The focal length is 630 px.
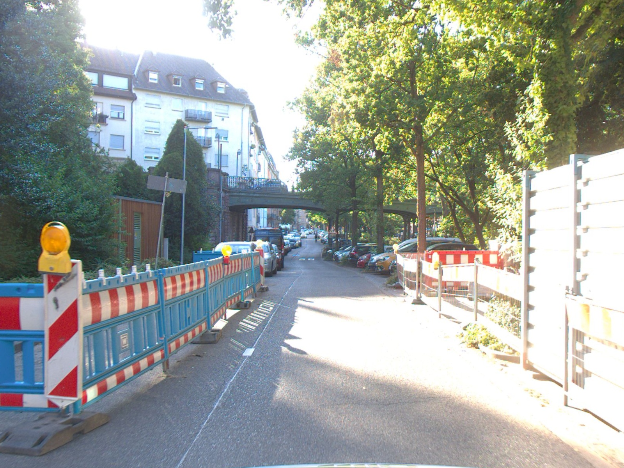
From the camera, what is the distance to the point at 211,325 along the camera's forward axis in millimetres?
9403

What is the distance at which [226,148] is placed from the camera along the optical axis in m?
77.1

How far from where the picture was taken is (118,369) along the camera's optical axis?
5757mm

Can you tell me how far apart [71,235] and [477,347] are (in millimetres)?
13897

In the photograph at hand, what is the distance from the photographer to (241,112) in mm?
78105

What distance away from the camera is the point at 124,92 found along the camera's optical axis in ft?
230

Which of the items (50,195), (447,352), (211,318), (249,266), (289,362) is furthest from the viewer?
(50,195)

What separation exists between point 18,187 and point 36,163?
11.2 ft

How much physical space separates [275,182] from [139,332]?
5875 cm

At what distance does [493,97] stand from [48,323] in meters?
18.7

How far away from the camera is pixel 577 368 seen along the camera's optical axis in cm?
573

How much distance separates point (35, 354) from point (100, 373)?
10.7ft

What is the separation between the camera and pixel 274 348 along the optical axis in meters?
8.44

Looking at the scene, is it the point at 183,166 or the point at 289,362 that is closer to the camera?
the point at 289,362

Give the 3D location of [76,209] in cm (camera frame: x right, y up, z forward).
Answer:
(-717, 71, 1944)

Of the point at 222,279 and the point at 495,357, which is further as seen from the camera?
the point at 222,279

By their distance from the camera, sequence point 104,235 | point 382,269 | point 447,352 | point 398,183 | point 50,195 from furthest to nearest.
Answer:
point 398,183, point 382,269, point 104,235, point 50,195, point 447,352

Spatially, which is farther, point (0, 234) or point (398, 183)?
point (398, 183)

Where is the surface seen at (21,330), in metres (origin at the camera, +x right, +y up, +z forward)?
(-2.29, -0.72, 5.05)

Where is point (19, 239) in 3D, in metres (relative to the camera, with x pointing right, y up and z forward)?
(-8.08, -0.13, 17.70)

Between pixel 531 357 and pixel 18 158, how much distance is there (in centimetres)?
1371

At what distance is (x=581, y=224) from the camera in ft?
19.0

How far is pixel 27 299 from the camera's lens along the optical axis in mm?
5022
